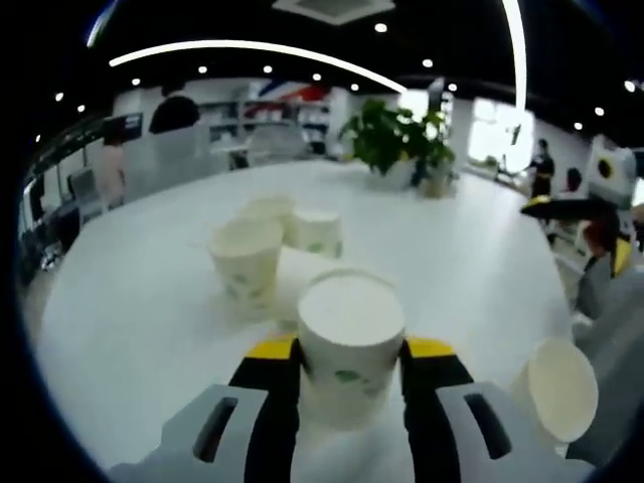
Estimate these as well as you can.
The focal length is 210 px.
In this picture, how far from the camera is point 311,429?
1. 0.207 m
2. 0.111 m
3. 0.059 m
2. 0.111 m
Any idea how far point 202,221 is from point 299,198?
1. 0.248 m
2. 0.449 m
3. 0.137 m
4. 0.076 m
1. 0.248 m
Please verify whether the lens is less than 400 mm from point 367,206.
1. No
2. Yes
1. No
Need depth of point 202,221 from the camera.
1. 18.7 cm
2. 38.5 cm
2. 38.5 cm
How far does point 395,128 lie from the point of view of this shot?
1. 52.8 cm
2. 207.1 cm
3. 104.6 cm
1. 52.8 cm
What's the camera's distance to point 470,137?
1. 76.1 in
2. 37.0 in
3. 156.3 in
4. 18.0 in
3. 156.3 in
